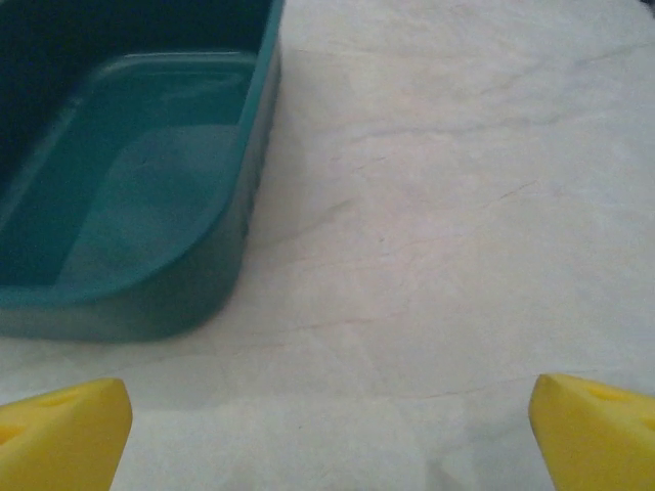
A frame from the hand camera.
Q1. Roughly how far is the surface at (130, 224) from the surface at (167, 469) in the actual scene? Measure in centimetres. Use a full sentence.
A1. From the surface at (130, 224) to the surface at (167, 469) it is 12.1 cm.

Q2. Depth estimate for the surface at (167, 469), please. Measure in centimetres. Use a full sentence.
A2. The surface at (167, 469) is at a depth of 14.7 cm.

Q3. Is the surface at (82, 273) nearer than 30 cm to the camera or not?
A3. Yes.

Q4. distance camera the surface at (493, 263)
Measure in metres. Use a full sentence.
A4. The surface at (493, 263) lies at roughly 0.191 m from the camera.

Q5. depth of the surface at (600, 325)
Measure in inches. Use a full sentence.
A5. In camera coordinates, the surface at (600, 325) has a depth of 6.7 in.

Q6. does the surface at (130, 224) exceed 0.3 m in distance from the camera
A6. No.

